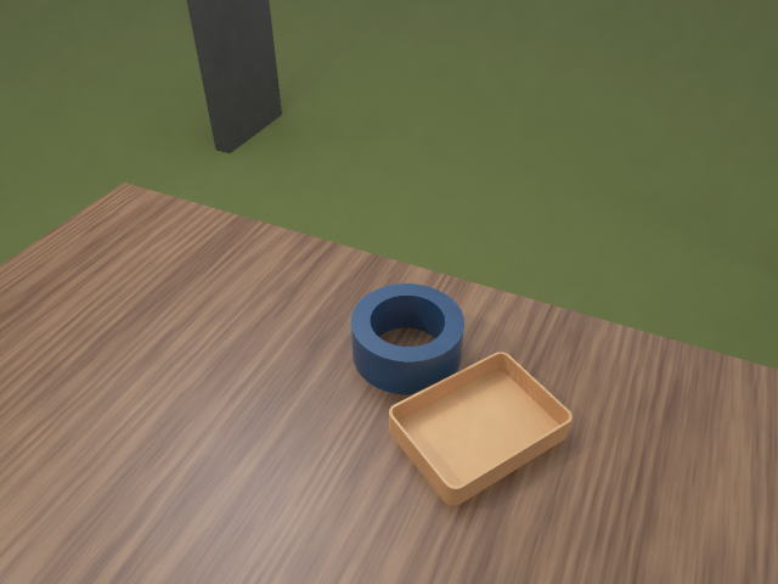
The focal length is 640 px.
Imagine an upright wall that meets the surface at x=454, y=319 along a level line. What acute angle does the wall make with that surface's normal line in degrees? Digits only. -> 0
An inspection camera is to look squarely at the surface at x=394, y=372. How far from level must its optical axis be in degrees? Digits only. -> 0
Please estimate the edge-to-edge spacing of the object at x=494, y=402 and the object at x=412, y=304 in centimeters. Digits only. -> 1.1
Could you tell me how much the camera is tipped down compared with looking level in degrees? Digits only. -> 41
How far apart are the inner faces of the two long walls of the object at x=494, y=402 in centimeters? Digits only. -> 9.8
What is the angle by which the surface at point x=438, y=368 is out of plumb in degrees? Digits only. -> 0
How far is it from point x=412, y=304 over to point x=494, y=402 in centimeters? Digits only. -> 13.5
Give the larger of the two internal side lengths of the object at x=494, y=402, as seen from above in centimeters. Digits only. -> 13.7
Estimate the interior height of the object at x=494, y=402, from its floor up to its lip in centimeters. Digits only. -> 2.4
